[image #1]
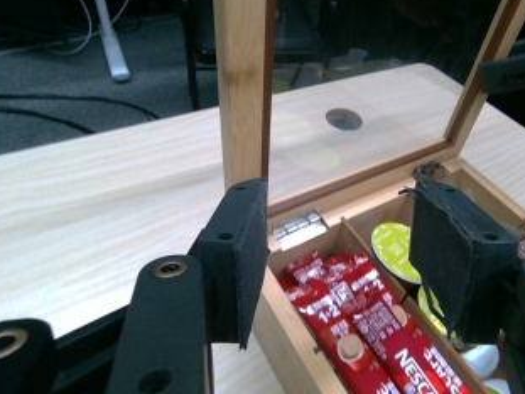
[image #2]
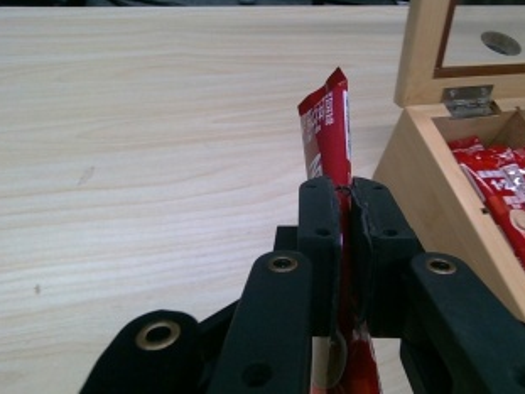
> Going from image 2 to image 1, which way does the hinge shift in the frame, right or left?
Left.
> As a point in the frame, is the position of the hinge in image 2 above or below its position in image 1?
Above.
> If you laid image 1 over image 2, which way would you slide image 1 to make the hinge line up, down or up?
Up.
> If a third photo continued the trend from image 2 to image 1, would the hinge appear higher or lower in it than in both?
Lower.
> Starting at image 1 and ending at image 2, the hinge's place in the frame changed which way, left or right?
Right.
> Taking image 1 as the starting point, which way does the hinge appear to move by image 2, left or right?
Right.
